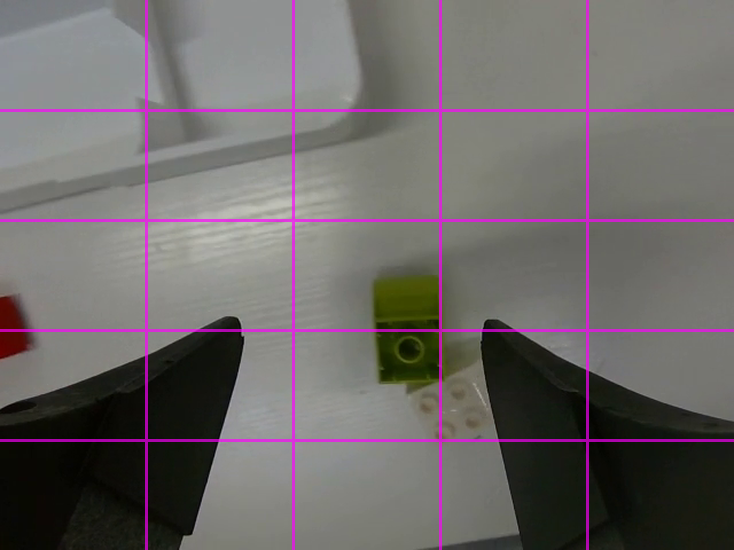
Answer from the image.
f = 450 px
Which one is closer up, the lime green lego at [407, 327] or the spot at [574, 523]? spot at [574, 523]
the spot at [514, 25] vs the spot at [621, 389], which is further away spot at [514, 25]
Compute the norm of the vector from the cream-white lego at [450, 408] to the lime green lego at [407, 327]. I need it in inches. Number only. 1.7
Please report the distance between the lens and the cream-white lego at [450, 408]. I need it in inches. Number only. 8.4
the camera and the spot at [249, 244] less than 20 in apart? Yes
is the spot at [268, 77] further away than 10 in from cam No
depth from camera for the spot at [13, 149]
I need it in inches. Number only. 8.9
